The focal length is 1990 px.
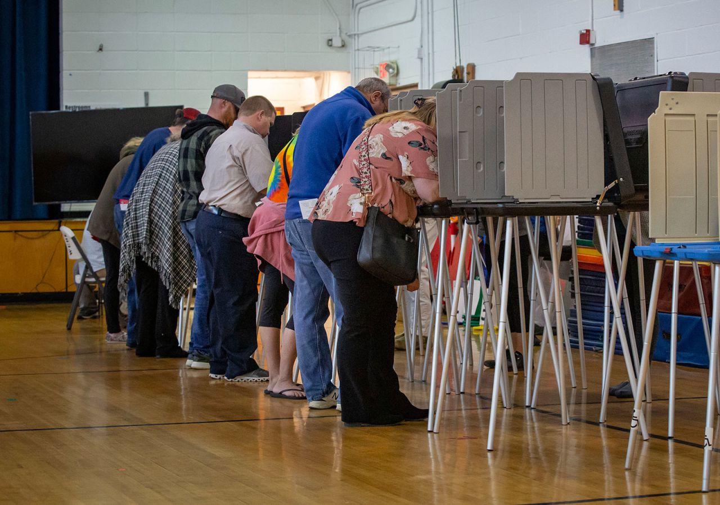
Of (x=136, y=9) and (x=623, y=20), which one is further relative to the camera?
(x=136, y=9)

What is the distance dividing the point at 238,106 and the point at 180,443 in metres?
3.79

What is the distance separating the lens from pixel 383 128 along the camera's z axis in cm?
650

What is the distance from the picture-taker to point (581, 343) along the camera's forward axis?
8.52 m

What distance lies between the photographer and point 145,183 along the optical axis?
10828mm

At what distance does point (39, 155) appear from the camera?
17.1 m

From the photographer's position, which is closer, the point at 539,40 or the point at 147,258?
the point at 147,258

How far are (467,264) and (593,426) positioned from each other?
6.67 metres

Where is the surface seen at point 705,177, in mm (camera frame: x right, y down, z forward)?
(951, -208, 5488)

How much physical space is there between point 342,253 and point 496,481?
1.45 meters

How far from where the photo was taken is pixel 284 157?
7.97 meters

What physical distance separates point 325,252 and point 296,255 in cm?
86

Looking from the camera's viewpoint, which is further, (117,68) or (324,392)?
(117,68)

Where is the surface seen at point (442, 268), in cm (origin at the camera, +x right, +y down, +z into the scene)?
(31, 6, 742)

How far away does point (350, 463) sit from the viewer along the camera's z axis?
5832 mm

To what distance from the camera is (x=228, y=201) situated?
8.91m

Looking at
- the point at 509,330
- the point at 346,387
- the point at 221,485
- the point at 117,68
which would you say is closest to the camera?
the point at 221,485

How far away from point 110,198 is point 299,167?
532 centimetres

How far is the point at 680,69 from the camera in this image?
1196cm

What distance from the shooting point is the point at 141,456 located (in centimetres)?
611

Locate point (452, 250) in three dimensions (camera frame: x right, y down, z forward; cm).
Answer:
(63, -1, 1357)

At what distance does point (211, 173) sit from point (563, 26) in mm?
5629

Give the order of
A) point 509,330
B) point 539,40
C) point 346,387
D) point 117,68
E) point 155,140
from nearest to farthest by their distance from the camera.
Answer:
point 346,387, point 509,330, point 155,140, point 539,40, point 117,68
